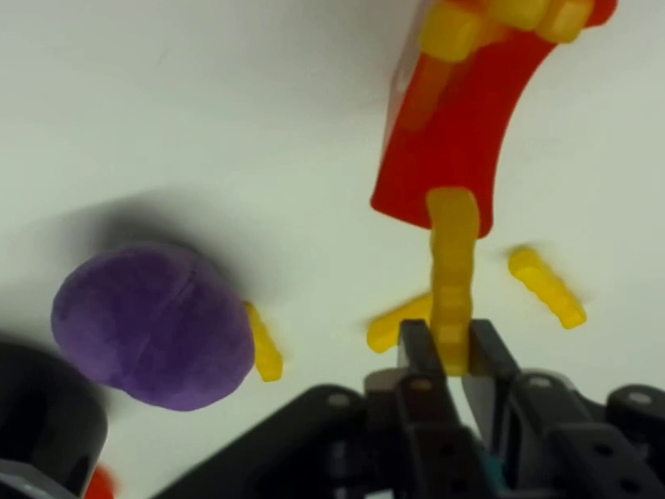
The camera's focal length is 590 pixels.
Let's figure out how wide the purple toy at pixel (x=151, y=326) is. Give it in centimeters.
approximately 8.7 centimeters
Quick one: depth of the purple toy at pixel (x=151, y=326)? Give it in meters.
approximately 0.237 meters
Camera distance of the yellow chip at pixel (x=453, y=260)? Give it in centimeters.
approximately 15.8 centimeters
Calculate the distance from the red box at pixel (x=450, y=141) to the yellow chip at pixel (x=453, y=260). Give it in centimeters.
approximately 4.3 centimeters
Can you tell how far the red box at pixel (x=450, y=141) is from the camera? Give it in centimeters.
approximately 17.9 centimeters
